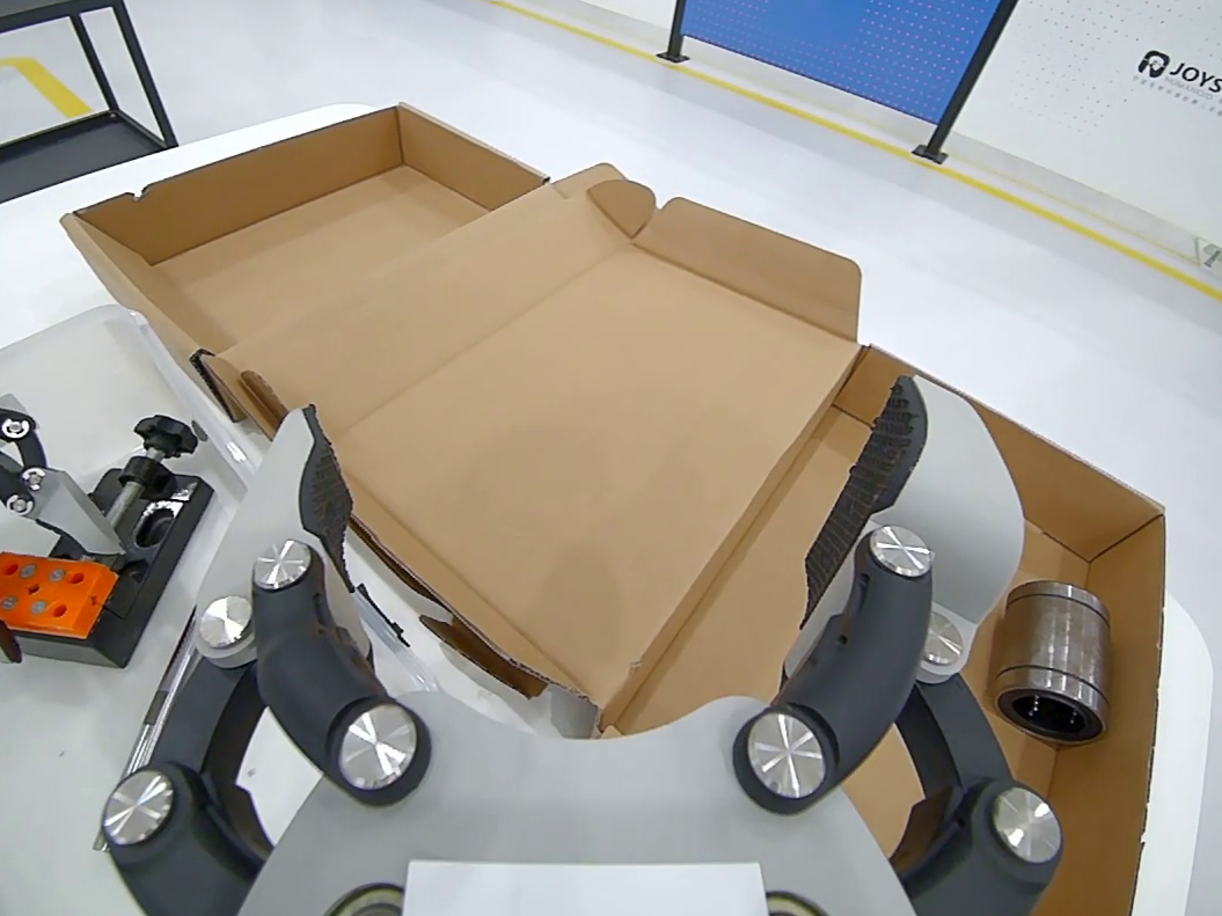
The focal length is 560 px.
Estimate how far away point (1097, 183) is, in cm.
209.8
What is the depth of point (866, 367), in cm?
39.9
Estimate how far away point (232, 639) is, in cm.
7.8
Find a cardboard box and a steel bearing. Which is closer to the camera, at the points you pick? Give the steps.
Cardboard box: pixel (707, 262), depth ≈ 44.3 cm
Steel bearing: pixel (1056, 659), depth ≈ 27.2 cm
Compare the depths: 27.2 < 44.3
Closer to the camera: steel bearing
